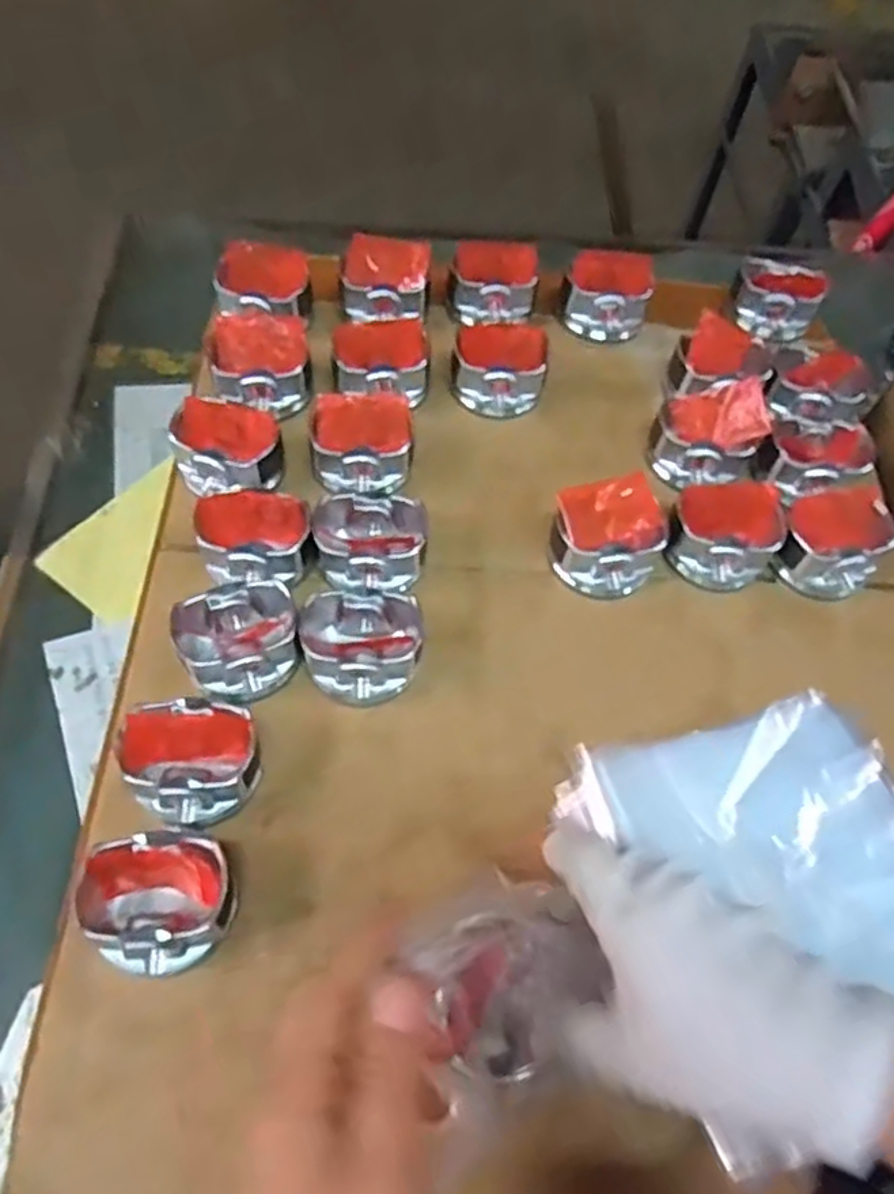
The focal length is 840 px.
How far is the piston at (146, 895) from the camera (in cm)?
41.6
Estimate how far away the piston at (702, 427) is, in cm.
59.5
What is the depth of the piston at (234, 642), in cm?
49.5
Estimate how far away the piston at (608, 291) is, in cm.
67.8
